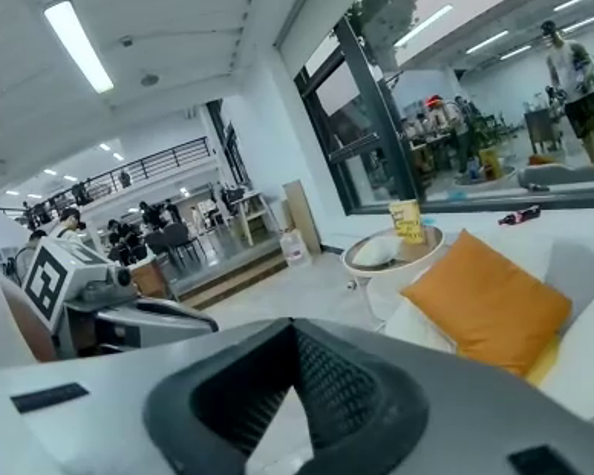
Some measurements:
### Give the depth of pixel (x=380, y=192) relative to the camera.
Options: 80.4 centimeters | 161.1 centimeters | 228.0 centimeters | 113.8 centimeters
228.0 centimeters

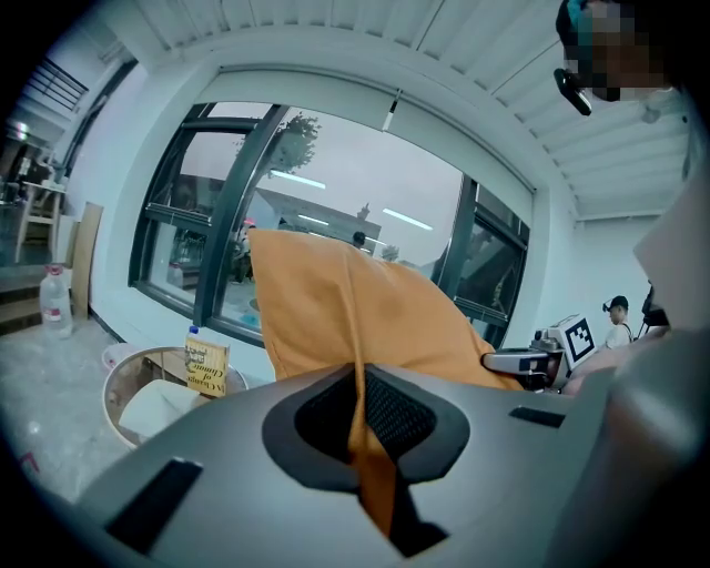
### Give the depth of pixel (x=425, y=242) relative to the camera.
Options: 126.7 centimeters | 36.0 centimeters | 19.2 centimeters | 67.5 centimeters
126.7 centimeters

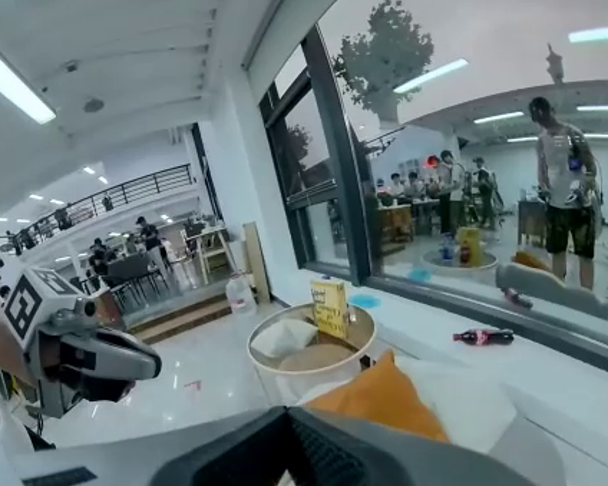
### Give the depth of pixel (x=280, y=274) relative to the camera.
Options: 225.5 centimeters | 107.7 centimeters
225.5 centimeters

